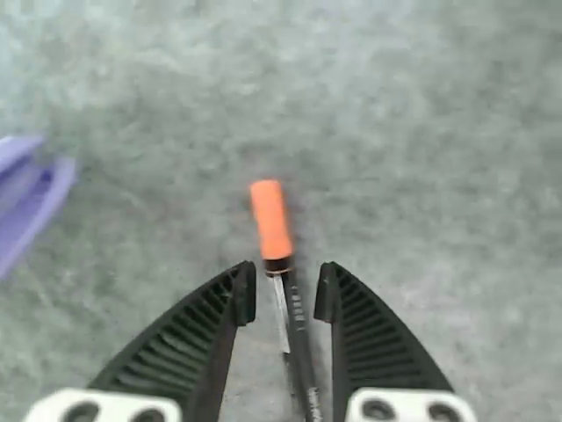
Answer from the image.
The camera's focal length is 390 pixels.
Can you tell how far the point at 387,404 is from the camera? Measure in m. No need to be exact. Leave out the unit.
0.07
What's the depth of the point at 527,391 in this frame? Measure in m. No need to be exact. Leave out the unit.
0.14
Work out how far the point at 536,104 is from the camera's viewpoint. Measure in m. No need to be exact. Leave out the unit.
0.13
